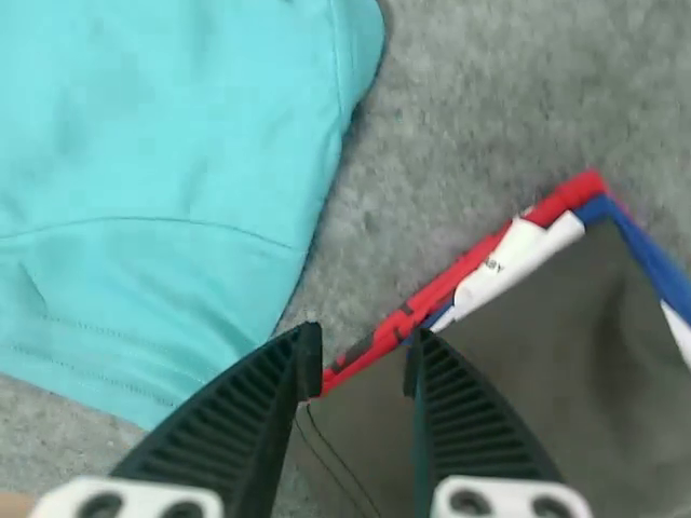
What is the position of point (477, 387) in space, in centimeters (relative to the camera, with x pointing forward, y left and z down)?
(10.3, -2.6, 2.7)

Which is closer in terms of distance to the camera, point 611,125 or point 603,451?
point 603,451

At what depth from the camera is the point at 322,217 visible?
229mm

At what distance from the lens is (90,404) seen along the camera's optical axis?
0.24m

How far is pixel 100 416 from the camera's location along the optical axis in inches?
9.78

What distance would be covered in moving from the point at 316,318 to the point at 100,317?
104mm

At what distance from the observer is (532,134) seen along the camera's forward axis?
224 millimetres

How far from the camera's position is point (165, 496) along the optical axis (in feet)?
0.23

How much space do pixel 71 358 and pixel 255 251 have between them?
0.11 metres

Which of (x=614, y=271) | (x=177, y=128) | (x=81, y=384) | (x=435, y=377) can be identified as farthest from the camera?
(x=81, y=384)

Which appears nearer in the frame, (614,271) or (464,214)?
(614,271)

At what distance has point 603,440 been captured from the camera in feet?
0.64

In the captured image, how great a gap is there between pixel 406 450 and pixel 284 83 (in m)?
0.17

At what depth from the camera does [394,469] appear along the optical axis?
8.31 inches

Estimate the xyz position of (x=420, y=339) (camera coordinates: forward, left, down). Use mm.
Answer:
(126, -17, 21)

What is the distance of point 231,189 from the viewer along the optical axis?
0.22m

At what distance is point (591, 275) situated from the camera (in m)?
0.19

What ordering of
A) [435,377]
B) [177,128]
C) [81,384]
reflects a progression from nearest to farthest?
[435,377] → [177,128] → [81,384]

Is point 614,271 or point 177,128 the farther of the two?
point 177,128

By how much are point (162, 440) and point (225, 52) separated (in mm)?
169

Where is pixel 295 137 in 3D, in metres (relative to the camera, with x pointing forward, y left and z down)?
(0.218, 0.027, -0.055)

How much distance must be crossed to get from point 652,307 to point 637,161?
0.272ft

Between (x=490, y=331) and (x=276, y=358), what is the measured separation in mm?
106
